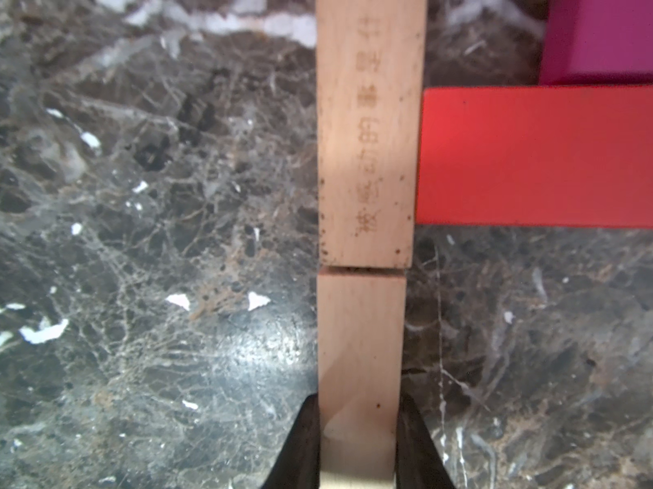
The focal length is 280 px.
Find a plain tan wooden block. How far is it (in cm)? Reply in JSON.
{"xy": [370, 33], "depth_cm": 6.2}
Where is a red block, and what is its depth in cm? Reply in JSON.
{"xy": [534, 155], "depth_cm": 6.4}
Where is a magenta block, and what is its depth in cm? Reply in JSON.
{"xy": [612, 41], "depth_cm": 5.9}
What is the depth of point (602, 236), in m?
0.08
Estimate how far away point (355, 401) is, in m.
0.08
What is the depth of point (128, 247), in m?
0.09
